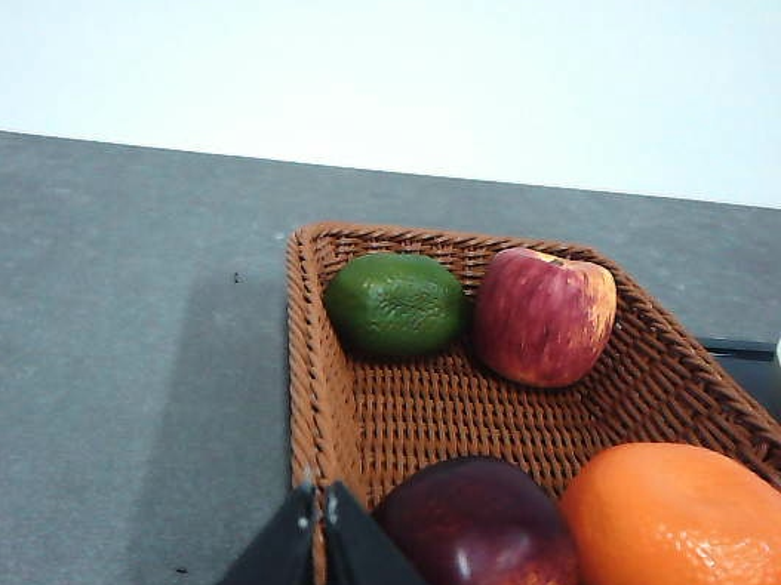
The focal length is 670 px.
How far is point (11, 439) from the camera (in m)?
0.31
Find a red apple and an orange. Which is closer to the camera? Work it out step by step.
Red apple: pixel (546, 307), depth ~ 33.4 cm
Orange: pixel (673, 522), depth ~ 21.3 cm
Comparison: 21.3 < 33.4
Closer to the camera: orange
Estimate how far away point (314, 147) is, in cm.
71.8
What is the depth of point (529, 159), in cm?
73.4
